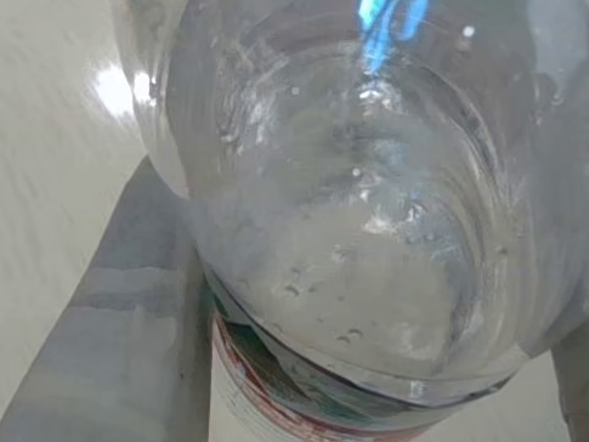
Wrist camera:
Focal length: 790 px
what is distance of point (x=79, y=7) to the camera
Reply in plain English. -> I'd estimate 35 centimeters.
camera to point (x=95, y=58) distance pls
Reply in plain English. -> Estimated at 34 centimeters.
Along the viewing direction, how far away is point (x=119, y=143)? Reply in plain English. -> Depth: 33 centimeters.
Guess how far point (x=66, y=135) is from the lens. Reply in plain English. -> Approximately 33 centimeters.
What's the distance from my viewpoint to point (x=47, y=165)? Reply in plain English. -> Around 33 centimeters.
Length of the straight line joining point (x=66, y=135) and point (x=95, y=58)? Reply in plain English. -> approx 4 centimeters
